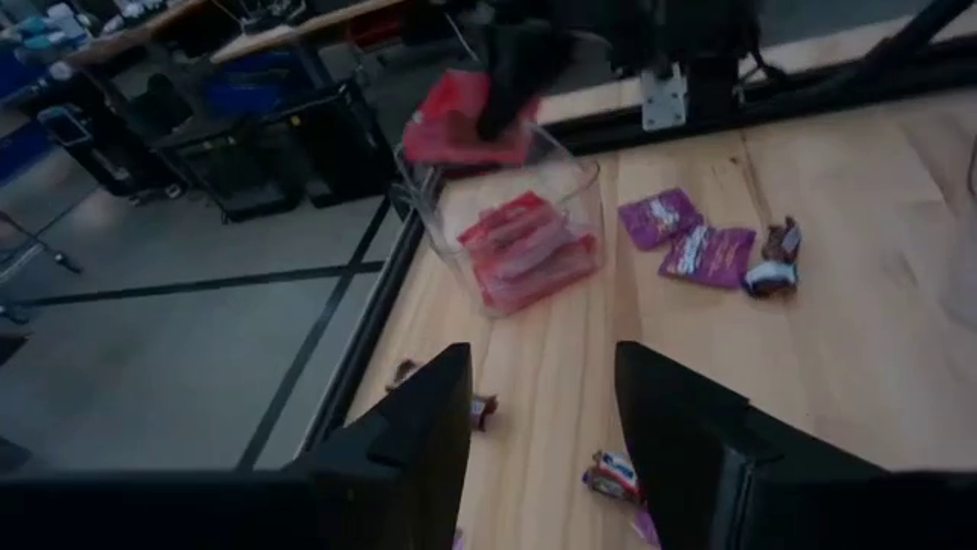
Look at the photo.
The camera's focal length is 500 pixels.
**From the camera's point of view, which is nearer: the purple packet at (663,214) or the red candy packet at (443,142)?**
Going with the red candy packet.

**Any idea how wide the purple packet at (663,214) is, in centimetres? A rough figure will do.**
My estimate is 7cm.

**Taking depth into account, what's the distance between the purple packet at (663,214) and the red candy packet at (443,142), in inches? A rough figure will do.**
I get 11in.

